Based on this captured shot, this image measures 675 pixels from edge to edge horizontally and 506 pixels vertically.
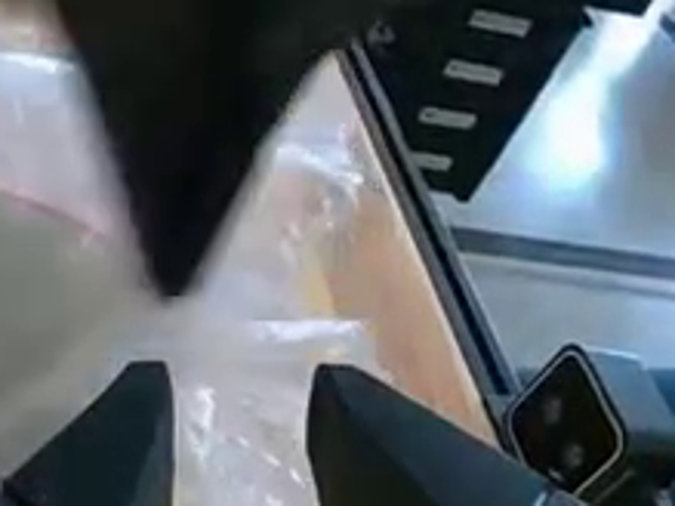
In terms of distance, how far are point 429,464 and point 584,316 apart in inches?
69.96

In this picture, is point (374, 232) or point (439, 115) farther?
point (439, 115)

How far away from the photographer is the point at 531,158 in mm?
2176

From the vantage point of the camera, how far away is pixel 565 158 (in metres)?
2.23

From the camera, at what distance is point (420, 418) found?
3.65 inches

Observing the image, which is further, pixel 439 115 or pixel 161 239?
pixel 439 115

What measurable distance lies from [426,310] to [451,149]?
390mm

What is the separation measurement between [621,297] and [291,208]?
154.8 cm

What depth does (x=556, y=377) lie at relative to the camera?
353mm

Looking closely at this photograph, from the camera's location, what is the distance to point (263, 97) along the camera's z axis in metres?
0.18

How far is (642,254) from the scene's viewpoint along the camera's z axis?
204.2cm

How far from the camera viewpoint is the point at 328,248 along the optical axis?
0.43m

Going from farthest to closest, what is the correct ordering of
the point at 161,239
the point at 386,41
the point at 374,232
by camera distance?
the point at 386,41
the point at 374,232
the point at 161,239

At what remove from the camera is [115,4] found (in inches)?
6.32

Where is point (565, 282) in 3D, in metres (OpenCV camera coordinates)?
(0.395, 0.051, 1.872)

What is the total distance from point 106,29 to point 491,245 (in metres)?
1.73

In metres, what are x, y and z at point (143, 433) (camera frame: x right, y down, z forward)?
(-0.017, 0.015, 0.083)

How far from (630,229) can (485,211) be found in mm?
321

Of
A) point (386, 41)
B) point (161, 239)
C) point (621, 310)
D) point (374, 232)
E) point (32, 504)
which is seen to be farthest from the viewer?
point (621, 310)

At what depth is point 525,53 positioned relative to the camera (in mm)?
749

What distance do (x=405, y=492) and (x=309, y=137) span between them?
412mm

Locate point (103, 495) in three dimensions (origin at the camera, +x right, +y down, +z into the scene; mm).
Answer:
(-17, 18, 71)
